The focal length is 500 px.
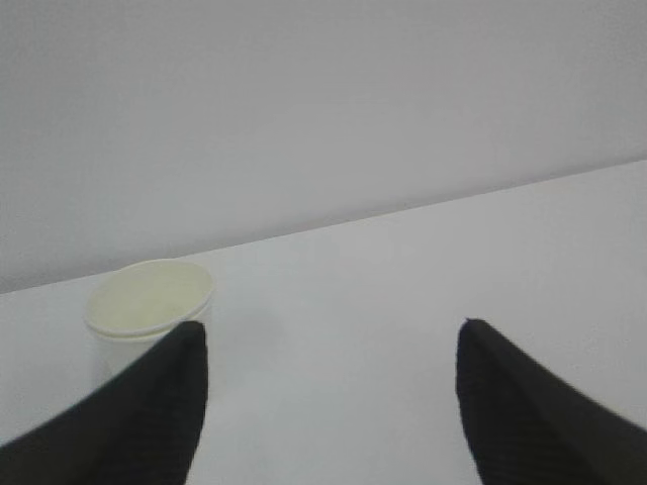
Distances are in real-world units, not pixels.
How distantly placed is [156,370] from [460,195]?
1.874 ft

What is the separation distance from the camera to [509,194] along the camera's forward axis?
0.612 m

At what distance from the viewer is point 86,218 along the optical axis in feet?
1.506

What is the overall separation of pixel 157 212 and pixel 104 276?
0.075 m

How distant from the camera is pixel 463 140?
580 millimetres

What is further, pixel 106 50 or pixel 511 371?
pixel 106 50

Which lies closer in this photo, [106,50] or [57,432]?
[57,432]

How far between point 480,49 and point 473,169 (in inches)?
5.68

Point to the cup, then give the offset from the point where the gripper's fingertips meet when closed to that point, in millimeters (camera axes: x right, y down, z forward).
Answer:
[149,302], offset (-110, 16, 188)

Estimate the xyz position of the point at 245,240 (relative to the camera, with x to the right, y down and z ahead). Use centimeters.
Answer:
(-8.5, 1.6, 53.8)

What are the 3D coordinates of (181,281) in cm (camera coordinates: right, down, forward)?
(-9.0, 3.5, 31.5)

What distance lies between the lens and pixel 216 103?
44.9 cm

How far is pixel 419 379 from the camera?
34.7 cm

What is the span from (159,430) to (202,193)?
0.414 meters

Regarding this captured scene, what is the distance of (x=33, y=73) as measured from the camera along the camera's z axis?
385 millimetres

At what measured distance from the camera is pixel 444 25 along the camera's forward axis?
0.494m

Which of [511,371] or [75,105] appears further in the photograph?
[75,105]

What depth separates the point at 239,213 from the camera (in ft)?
1.695
